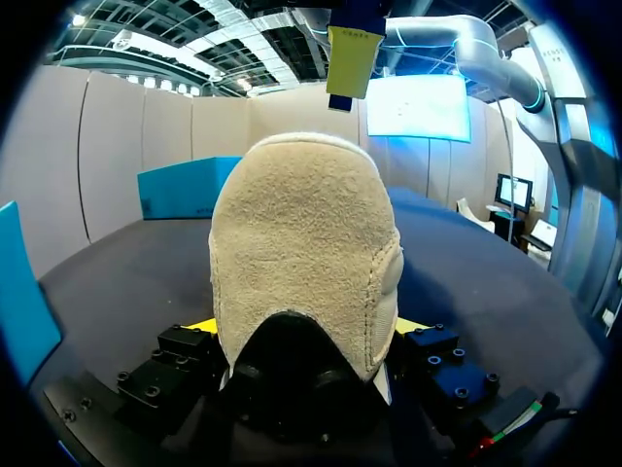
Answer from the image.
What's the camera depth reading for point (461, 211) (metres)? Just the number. 1.6
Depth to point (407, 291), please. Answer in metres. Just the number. 0.2
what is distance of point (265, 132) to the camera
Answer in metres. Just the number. 2.4
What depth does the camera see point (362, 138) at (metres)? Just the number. 2.1
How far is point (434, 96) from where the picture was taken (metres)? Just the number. 1.3
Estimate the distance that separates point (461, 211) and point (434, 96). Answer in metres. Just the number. 1.1
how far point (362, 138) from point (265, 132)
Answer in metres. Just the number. 1.3
